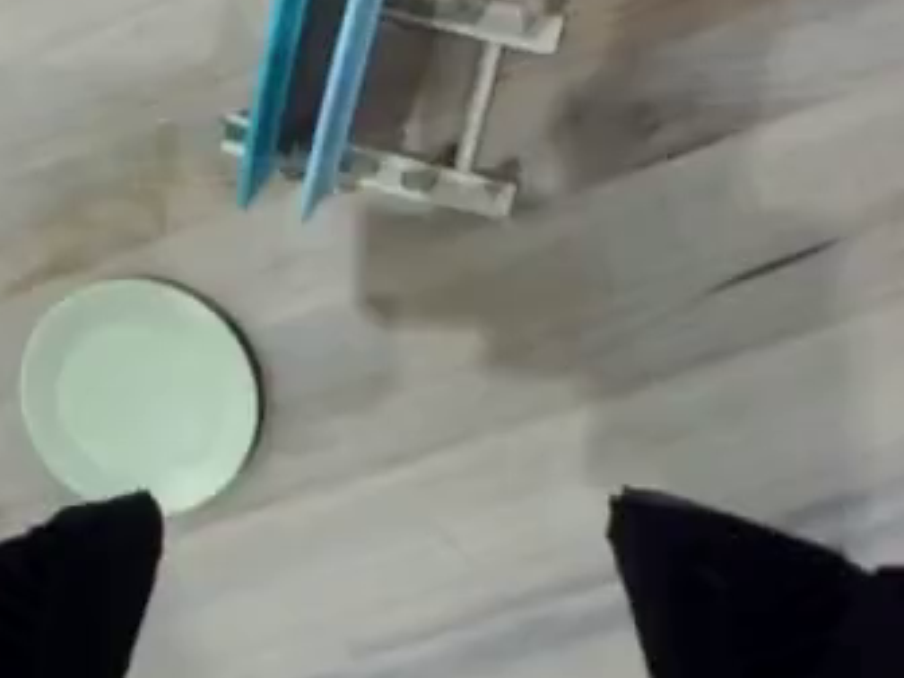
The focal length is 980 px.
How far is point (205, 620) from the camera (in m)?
0.499
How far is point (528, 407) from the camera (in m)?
0.452
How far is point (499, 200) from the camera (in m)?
0.414
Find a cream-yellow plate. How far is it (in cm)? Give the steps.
Pixel: (141, 404)
Endpoints: (23, 373), (259, 414)
Size in pixels = √((259 − 23)² + (414 − 373)²) = 240 px
Actual size ≈ 11.5 cm
Distance from the camera = focal length × actual size ÷ size in pixels = 980 × 11.5 ÷ 240 = 47.0 cm
